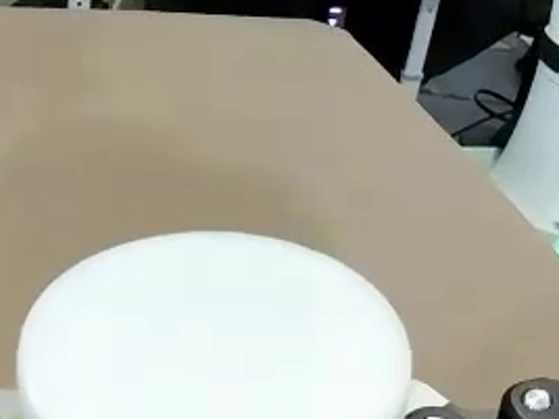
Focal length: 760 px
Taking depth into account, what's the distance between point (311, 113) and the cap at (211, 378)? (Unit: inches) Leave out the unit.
19.3

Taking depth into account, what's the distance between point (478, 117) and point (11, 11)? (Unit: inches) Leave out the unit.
91.7

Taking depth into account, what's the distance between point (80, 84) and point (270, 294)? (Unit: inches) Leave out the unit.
19.3

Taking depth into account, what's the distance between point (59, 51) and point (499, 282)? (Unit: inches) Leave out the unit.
15.9

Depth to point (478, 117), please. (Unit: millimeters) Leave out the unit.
2769

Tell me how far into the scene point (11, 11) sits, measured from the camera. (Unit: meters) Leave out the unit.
0.677

